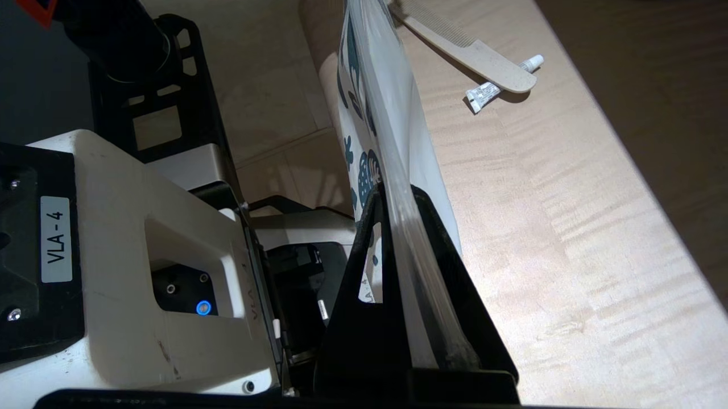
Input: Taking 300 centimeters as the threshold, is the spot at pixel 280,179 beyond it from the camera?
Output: no
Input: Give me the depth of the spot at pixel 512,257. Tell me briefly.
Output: Measured from the camera, the spot at pixel 512,257 is 27.0 centimeters away.
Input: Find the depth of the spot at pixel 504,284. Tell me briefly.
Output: Looking through the camera, the spot at pixel 504,284 is about 26.5 centimeters away.
